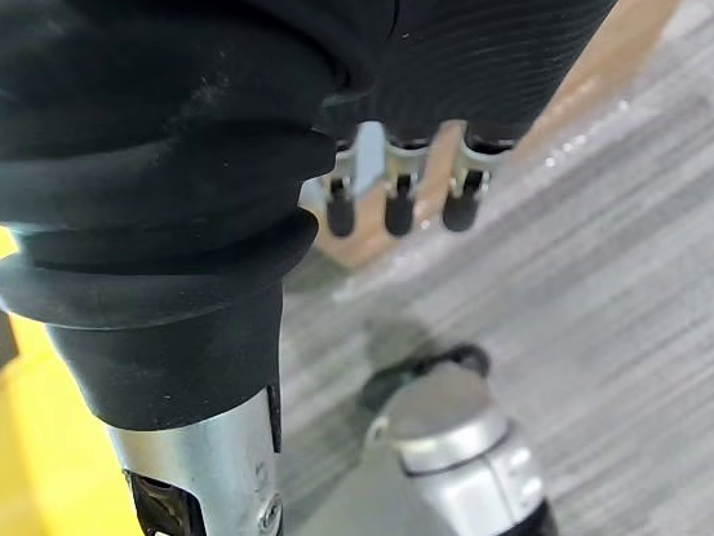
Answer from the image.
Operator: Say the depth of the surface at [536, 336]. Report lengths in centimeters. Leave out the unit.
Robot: 53.7
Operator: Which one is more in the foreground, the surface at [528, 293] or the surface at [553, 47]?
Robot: surface at [553, 47]
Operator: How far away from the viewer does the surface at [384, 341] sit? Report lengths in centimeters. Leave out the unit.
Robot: 58.1
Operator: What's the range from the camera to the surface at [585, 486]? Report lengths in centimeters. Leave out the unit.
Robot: 50.1
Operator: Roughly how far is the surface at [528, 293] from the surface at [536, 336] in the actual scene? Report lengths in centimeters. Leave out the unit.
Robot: 5.9
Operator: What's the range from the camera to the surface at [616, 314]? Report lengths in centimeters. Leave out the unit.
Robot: 52.1
